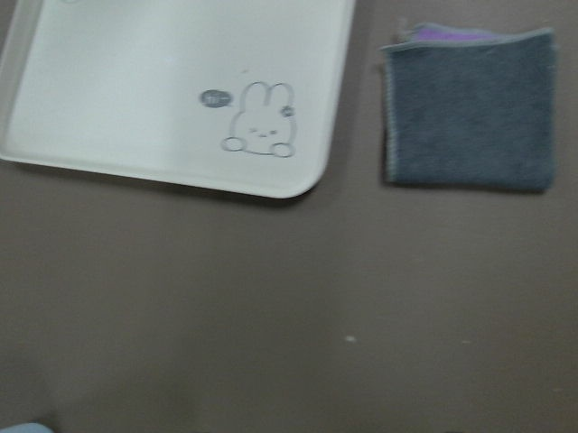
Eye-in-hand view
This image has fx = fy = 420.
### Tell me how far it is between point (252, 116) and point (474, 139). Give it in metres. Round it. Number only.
0.18

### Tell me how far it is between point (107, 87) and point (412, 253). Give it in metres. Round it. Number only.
0.30

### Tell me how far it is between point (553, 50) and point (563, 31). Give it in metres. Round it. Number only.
0.03

